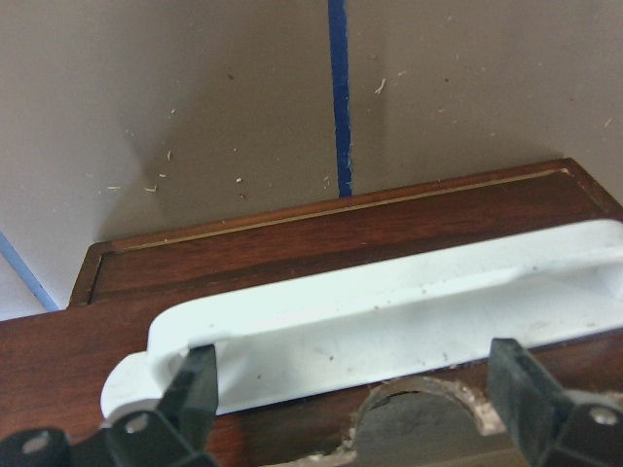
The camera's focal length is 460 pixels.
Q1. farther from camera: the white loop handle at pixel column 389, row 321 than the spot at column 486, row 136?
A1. No.

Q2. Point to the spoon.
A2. No spoon in view, so I can't say.

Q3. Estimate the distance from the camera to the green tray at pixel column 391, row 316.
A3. There isn't a green tray in this view.

